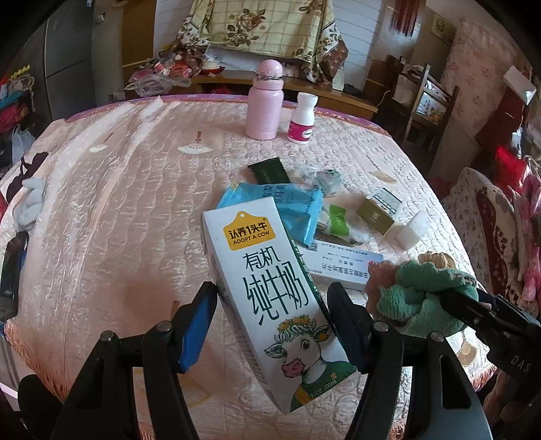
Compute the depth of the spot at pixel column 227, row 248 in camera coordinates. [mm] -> 104
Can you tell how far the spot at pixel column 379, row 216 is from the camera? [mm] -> 237
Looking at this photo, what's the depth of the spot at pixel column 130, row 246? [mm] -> 206
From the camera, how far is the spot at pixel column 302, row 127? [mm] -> 378
